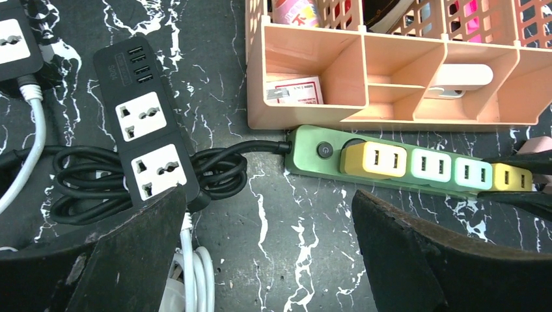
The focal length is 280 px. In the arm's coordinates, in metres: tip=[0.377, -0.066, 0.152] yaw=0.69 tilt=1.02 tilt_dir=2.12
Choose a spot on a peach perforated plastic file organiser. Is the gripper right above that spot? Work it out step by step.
Peach perforated plastic file organiser: pixel (376, 68)
Where the gripper would land: (241, 193)
Error right in the picture ~ 0.137 m
Error up in the picture ~ 0.130 m
Picture right, in the arm's axes = (cos(yaw), sin(yaw)) = (cos(0.69), sin(0.69)) = (0.771, 0.637)
Picture up, in the arm's axes = (-sin(yaw), cos(yaw)) = (-0.637, 0.771)
Move = error right * picture right + error up * picture up = 0.137 * (0.771, 0.637) + 0.130 * (-0.637, 0.771) = (0.023, 0.187) m
Target = tip + move = (0.377, -0.066) + (0.023, 0.187) = (0.400, 0.121) m
Distance to move = sqrt(0.023**2 + 0.187**2) = 0.188 m
Lined up (within 0.02 m)? 0.188 >= 0.02, so no
